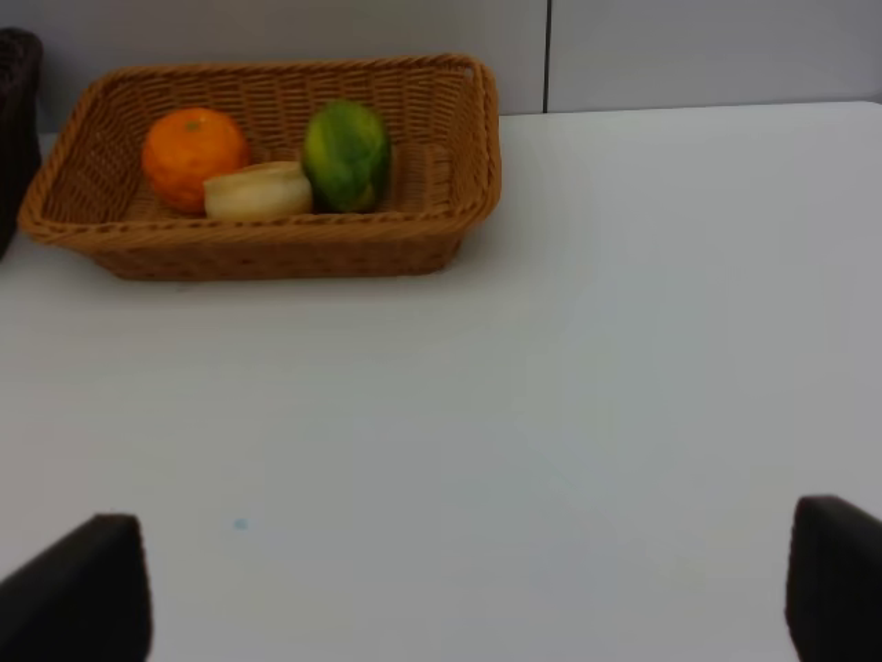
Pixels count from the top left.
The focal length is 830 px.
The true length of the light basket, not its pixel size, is 12 in.
